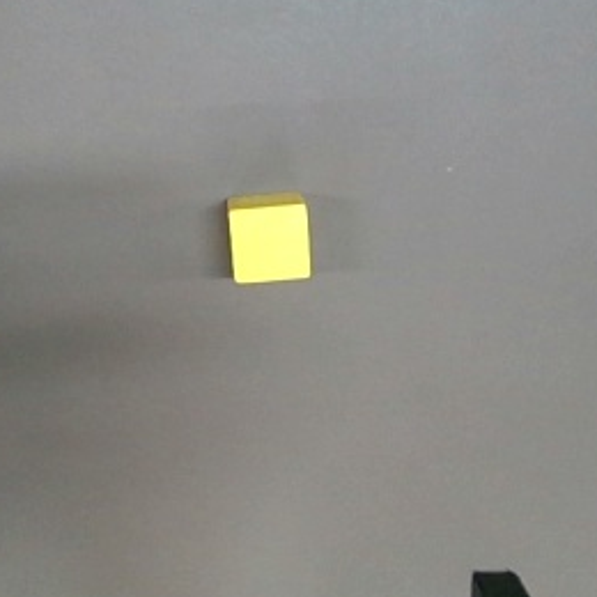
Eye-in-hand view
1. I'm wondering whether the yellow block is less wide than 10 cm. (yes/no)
Yes.
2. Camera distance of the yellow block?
Approximately 56.5 cm.
